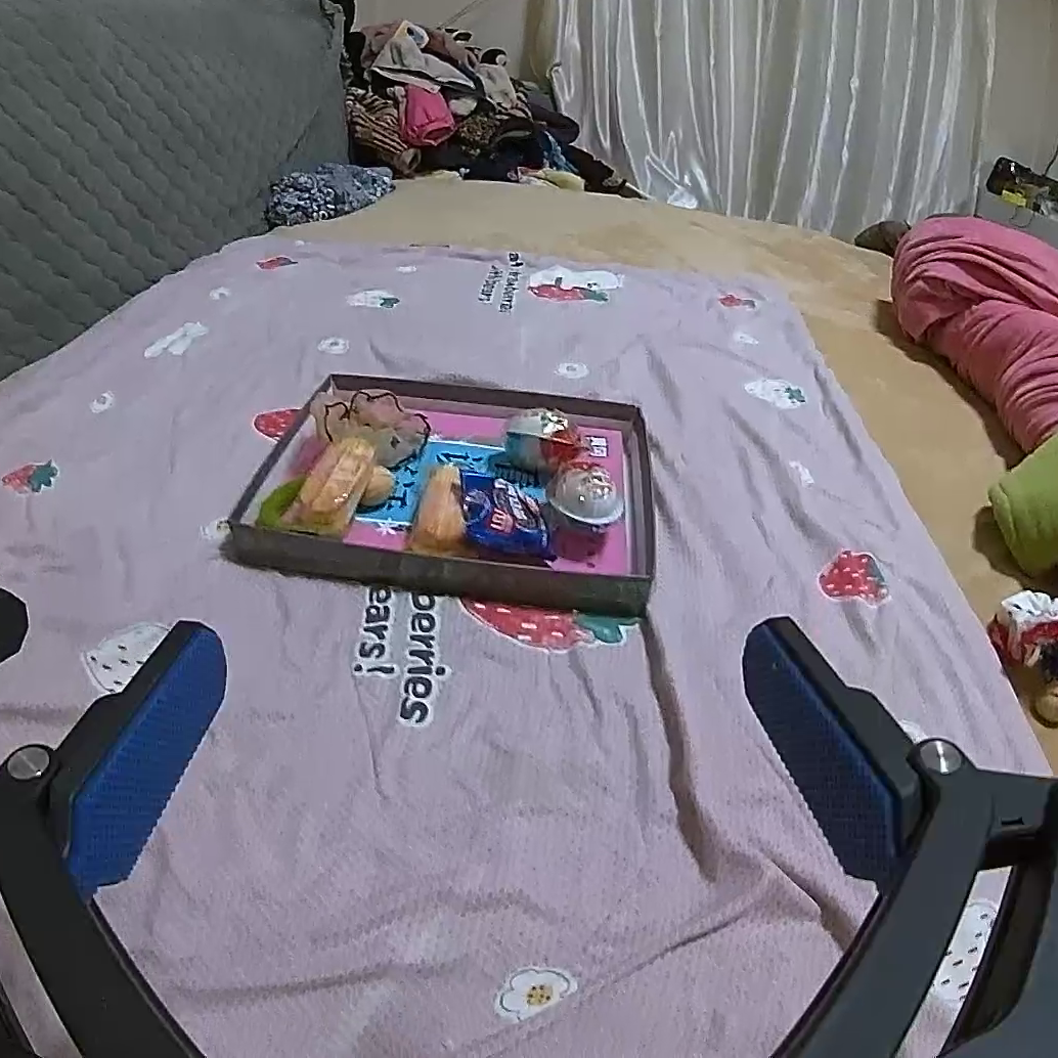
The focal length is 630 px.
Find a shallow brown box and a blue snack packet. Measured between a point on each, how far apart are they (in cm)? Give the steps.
Shallow brown box: pixel (491, 579), depth ≈ 41.0 cm
Blue snack packet: pixel (502, 520), depth ≈ 42.9 cm
Difference across the image ≈ 3.8 cm
Depth difference = 42.9 − 41.0 = 1.9 cm
Straight-line distance = √(difference across the image² + depth difference²) = √(3.8² + 1.9²) = 4.2 cm
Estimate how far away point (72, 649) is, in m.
0.329
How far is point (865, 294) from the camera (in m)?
1.076
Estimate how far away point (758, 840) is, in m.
0.248
